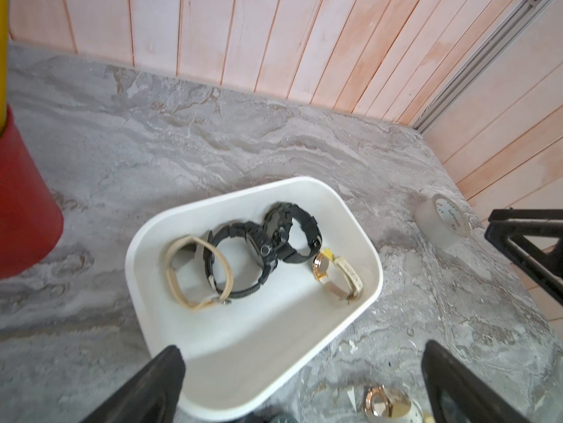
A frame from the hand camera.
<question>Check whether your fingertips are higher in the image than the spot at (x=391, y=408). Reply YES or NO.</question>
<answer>YES.</answer>
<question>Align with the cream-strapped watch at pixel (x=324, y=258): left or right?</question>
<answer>Right.</answer>
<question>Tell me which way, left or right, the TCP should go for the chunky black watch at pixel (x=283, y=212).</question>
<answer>Left.</answer>
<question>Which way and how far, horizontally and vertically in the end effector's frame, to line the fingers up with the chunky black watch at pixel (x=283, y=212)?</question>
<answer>Left 2.2 centimetres / down 3.7 centimetres.</answer>
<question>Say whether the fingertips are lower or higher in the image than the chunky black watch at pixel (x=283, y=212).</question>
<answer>Lower.</answer>
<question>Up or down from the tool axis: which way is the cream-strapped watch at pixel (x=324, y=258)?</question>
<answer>Down.</answer>
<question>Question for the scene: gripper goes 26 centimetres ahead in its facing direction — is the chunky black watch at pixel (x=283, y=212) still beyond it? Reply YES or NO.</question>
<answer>NO.</answer>
